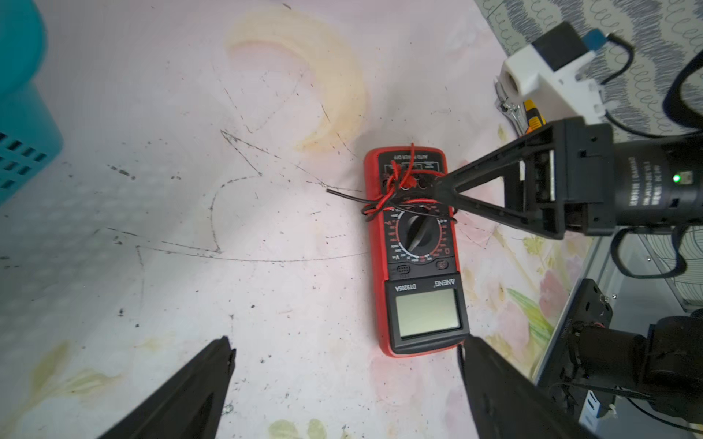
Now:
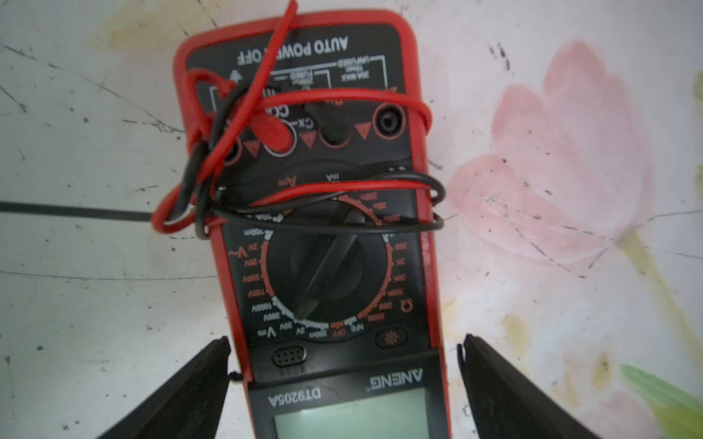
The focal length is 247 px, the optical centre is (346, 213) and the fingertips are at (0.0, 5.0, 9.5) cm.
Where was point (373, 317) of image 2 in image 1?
[435, 254]
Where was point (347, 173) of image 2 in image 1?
[426, 197]
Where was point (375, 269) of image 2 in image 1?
[436, 234]
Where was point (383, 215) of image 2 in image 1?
[439, 213]
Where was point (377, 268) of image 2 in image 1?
[437, 234]
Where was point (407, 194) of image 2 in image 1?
[445, 207]
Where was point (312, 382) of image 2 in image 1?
[412, 281]
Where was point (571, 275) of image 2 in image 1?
[481, 248]
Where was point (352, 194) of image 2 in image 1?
[428, 205]
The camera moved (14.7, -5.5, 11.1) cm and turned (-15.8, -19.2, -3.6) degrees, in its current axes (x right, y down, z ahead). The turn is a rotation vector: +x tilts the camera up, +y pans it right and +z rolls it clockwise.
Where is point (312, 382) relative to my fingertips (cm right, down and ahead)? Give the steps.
Match in image 1: (412, 281)
Lens distortion: small
Corrected for the turn = (412, 281) rotated by (15.8, 19.2, 3.6) degrees = (505, 223)
Shift in x = 505 - 312 = 193 px
Pixels from centre = 505 - 346 = 159 px
Depth = (focal length · move right - pixels from centre · move ahead) / shift = (247 · 14.7 - 159 · 11.1) / 193 = (3630.9 - 1764.9) / 193 = 1866 / 193 = 9.7 cm
Right of the camera ≈ -1.3 cm
Down from the camera ≈ 6.2 cm
Offset = (right, down, depth) - fingertips = (-1.3, 6.2, 9.7) - (0.0, 5.0, 9.5) = (-1.3, 1.2, 0.2) cm
Is that point where the fingertips would close? maybe
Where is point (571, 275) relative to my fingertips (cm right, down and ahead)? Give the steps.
Match in image 1: (481, 248)
Lens distortion: small
Corrected for the turn = (481, 248) rotated by (15.8, 19.2, 3.6) degrees = (616, 193)
Shift in y = 193 - 275 = -82 px
Pixels from centre = 193 - 213 = -20 px
Depth = (focal length · move down - pixels from centre · move ahead) / shift = (247 · (-5.5) - (-20) · 11.1) / (-82) = (-1358.5 - (-222)) / (-82) = -1136.5 / (-82) = 13.9 cm
Right of the camera ≈ 12.7 cm
Down from the camera ≈ 3.3 cm
Offset = (right, down, depth) - fingertips = (12.7, 3.3, 13.9) - (0.0, 5.0, 9.5) = (12.7, -1.7, 4.4) cm
Is that point where the fingertips would close? no
